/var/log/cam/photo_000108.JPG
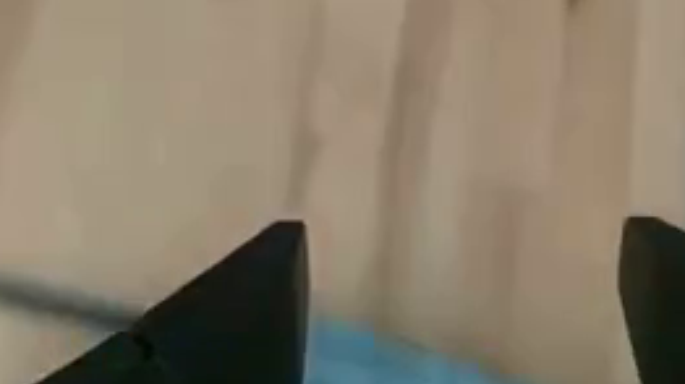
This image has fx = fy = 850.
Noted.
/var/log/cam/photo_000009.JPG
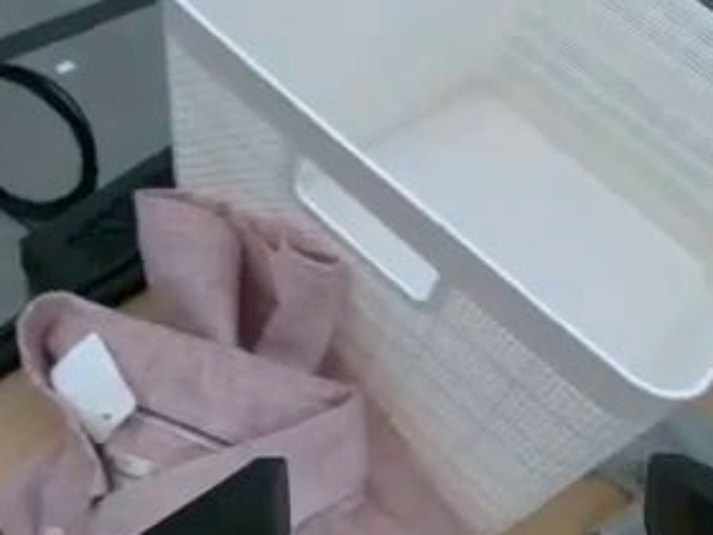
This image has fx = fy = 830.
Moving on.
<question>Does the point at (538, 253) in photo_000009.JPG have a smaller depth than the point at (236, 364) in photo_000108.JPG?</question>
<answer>No.</answer>
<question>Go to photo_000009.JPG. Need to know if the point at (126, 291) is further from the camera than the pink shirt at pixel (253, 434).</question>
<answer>Yes.</answer>
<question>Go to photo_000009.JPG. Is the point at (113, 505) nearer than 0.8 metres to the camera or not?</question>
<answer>Yes.</answer>
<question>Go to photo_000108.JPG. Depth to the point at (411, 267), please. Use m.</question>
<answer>0.448 metres.</answer>
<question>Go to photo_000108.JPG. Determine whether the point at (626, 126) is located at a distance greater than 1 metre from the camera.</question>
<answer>No.</answer>
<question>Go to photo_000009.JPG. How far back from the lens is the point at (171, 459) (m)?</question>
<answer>0.360 metres.</answer>
